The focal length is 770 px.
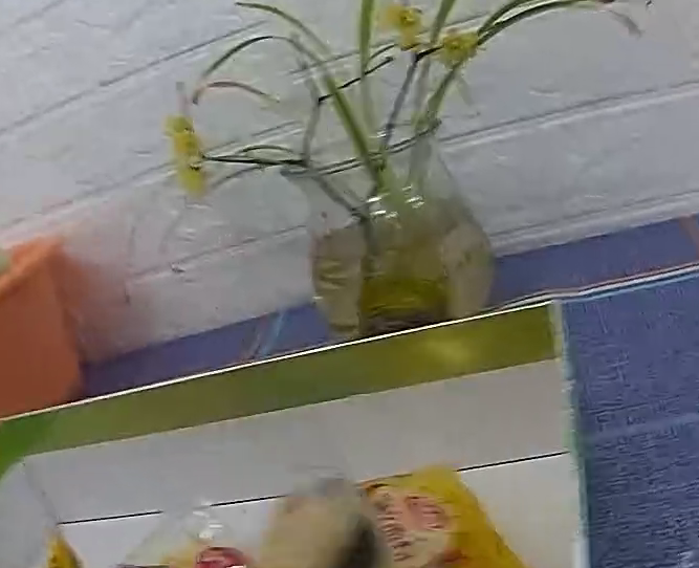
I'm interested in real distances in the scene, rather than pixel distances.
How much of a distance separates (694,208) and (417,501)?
0.372 meters

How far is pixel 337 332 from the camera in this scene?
47.4 centimetres

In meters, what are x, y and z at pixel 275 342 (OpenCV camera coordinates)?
(-0.051, 0.040, 0.537)

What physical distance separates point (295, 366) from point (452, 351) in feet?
0.211

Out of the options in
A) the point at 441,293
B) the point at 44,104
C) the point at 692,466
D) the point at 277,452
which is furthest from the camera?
the point at 44,104

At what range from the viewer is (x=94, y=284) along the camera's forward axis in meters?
0.618

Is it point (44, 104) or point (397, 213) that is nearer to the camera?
point (397, 213)

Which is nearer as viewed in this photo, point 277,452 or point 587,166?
point 277,452

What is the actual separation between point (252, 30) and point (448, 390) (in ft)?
1.070

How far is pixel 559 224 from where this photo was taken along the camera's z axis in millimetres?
538

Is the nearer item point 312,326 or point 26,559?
point 26,559

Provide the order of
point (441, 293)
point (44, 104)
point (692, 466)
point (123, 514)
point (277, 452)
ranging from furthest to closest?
point (44, 104) > point (441, 293) > point (123, 514) > point (277, 452) > point (692, 466)

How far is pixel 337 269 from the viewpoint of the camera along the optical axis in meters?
0.467

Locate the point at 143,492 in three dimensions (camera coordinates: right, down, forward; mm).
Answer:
(-99, 99, 357)

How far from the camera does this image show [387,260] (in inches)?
17.65

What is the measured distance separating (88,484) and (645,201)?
1.321 ft

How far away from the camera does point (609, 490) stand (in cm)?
28.0

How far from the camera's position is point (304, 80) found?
1.726ft

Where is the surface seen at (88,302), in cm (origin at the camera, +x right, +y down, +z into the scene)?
(-21.6, 1.2, 62.6)

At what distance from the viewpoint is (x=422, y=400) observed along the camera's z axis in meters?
0.306

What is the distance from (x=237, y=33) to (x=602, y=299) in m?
0.300

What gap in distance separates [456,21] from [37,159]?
13.27 inches

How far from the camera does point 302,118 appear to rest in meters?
0.528
